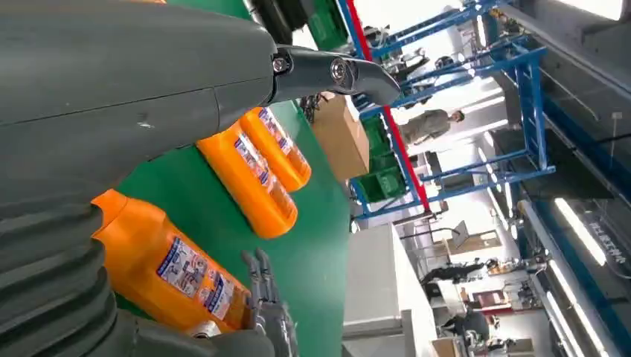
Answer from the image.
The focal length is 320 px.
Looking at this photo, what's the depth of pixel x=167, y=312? Its depth is about 30.7 centimetres.
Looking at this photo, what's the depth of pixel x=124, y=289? Its depth is about 28.5 centimetres.
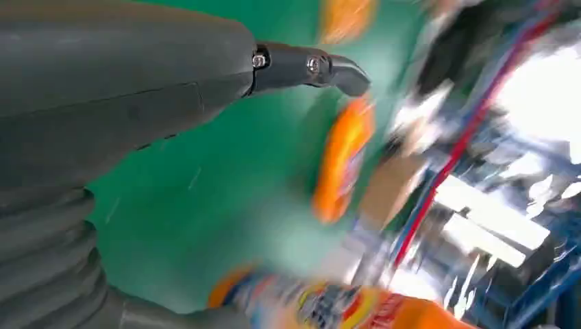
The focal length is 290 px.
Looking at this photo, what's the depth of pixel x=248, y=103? Its depth is about 37.8 centimetres.
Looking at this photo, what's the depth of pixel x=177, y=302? Its depth is about 47.2 centimetres.
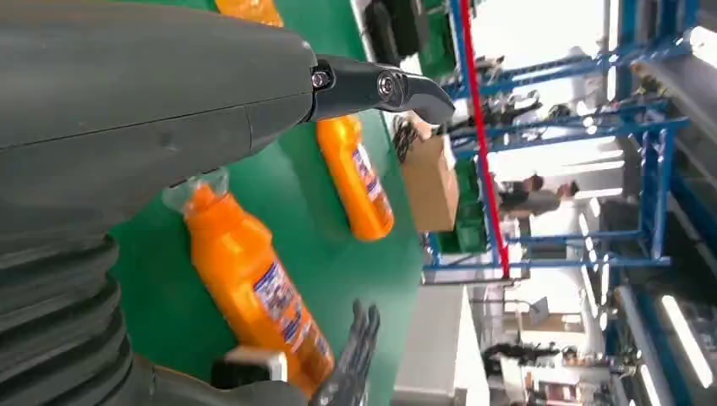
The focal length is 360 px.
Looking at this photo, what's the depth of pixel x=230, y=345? Its depth is about 39.5 centimetres.
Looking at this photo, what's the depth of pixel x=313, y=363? Its depth is about 42.3 centimetres.
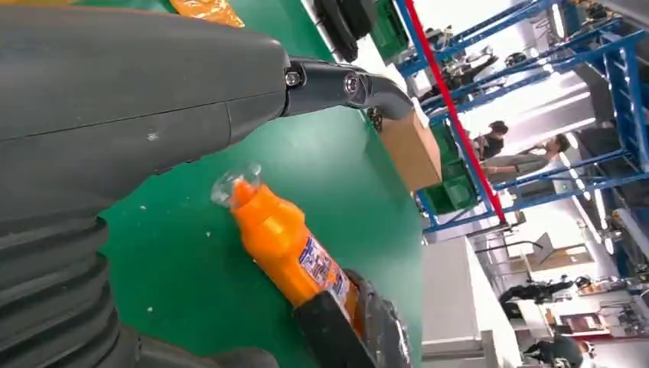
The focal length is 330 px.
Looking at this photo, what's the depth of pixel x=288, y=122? Its depth is about 58.3 centimetres.
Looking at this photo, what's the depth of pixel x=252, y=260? Its depth is about 40.3 centimetres.
